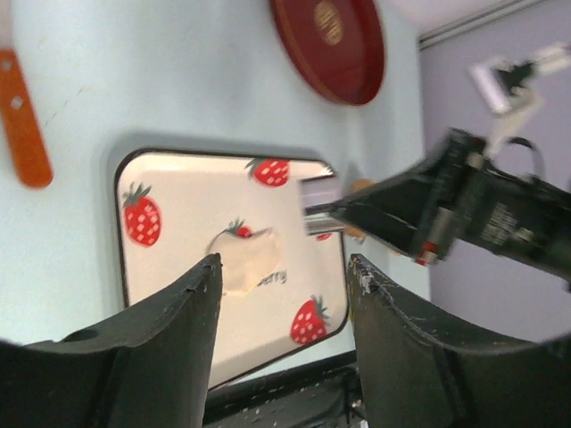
Along the viewing direction, how far away is point (x=221, y=215)?
(A) 84.3 cm
(B) 46.4 cm
(C) 153.3 cm
(D) 25.5 cm
B
camera distance: point (x=350, y=176) less than point (x=239, y=375)?
(A) No
(B) Yes
A
More than 22 cm between the camera and point (x=293, y=269)?
(A) Yes
(B) No
A
Range to point (x=169, y=356)?
(A) 8.1 cm
(B) 12.9 cm
(C) 20.6 cm
A
Less than 20 cm from the camera: is that where point (x=74, y=162) is?
(A) Yes
(B) No
B
